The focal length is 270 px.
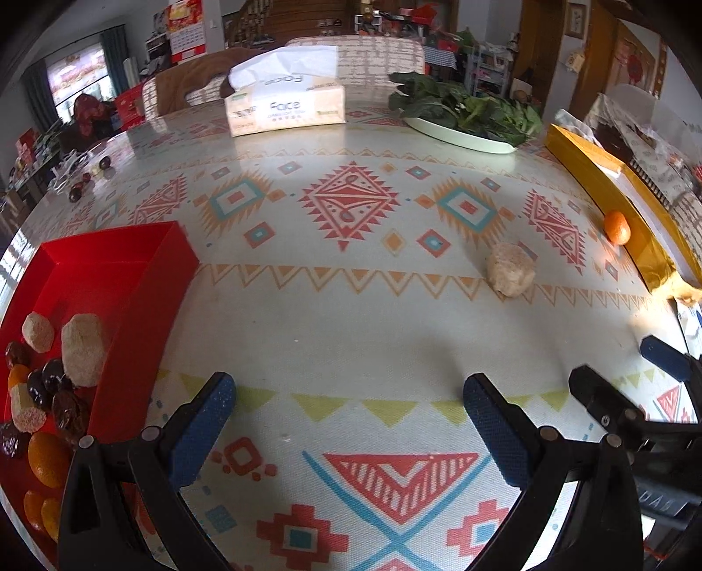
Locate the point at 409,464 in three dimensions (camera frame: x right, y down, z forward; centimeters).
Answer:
(2.4, 7.0, 9.5)

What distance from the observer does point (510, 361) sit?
12.0cm

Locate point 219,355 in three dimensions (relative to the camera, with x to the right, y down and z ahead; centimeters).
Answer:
(-6.6, 3.0, 12.2)

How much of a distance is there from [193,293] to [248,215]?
0.237 ft

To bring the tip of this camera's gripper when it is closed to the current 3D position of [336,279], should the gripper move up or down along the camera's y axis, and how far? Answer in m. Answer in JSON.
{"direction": "up", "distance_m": 0.044}

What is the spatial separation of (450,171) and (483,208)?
56mm

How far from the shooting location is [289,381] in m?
0.116

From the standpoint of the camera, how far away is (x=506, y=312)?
0.448 feet

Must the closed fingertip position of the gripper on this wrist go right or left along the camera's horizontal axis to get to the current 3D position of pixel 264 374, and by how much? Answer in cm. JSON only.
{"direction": "left", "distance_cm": 4.0}

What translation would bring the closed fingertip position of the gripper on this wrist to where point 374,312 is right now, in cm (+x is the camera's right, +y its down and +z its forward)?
(1.2, -2.7, 0.6)

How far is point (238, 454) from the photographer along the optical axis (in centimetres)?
9.6

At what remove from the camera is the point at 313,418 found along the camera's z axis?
10.7 centimetres

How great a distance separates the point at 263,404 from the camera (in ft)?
0.359

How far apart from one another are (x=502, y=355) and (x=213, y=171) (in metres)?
0.286

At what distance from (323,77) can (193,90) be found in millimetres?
656

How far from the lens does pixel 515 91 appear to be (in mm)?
2187

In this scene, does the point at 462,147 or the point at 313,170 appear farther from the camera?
the point at 462,147

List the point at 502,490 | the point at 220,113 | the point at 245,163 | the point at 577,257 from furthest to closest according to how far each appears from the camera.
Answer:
1. the point at 220,113
2. the point at 245,163
3. the point at 577,257
4. the point at 502,490

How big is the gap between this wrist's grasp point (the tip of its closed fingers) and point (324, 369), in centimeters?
1.6

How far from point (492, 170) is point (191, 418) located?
0.308 meters

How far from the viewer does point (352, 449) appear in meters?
0.099

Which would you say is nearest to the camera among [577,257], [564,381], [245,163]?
[564,381]

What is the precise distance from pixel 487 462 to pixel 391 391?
0.058 m

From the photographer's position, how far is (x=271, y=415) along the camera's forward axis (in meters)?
0.107

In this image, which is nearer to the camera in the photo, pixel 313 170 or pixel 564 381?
pixel 564 381

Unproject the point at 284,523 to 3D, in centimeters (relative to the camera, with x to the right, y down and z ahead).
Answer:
(-2.7, 9.3, 7.9)

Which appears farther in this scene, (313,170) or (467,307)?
(313,170)
